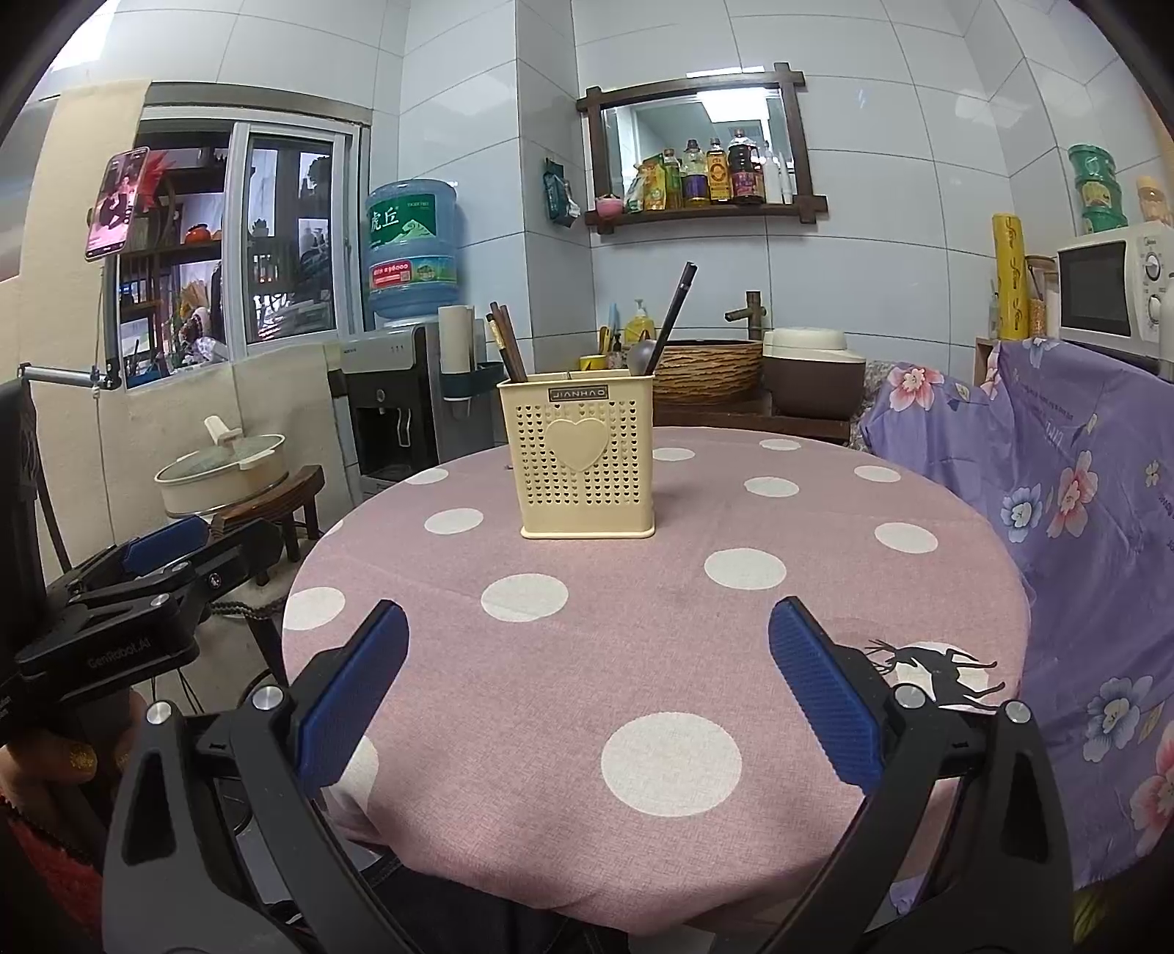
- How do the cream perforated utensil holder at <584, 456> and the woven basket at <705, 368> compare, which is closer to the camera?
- the cream perforated utensil holder
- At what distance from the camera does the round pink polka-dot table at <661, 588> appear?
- 34.7 cm
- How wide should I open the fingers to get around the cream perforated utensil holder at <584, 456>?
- 13.0 cm
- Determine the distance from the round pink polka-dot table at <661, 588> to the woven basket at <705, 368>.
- 74.6 cm
